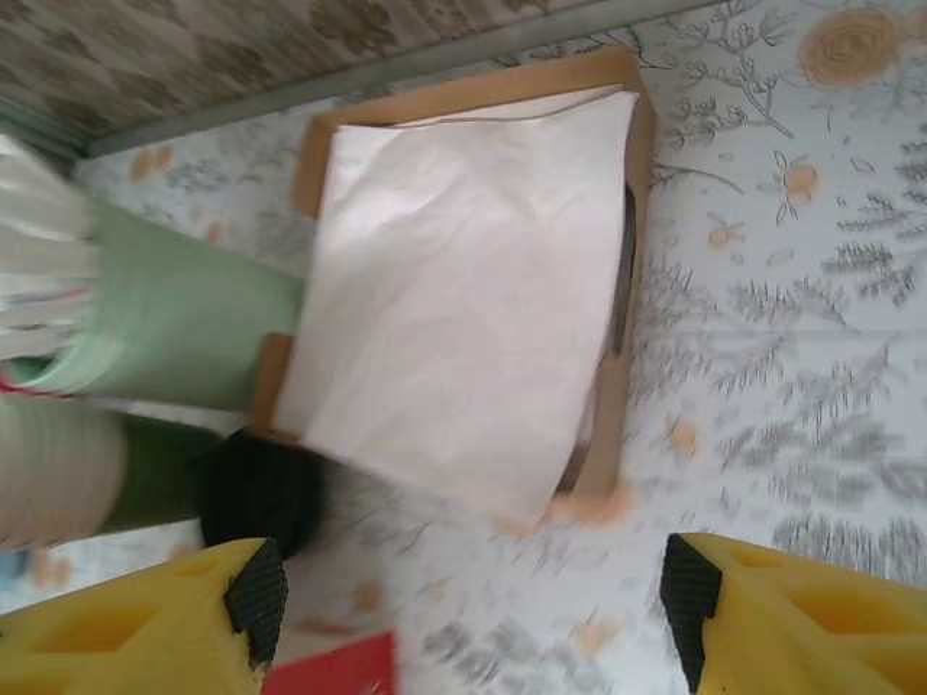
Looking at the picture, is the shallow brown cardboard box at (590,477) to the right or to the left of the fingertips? right
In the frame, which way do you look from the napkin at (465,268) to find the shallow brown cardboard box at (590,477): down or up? down
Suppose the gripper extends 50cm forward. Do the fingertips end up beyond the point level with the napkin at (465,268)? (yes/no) yes
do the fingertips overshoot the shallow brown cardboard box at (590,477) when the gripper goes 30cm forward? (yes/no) yes
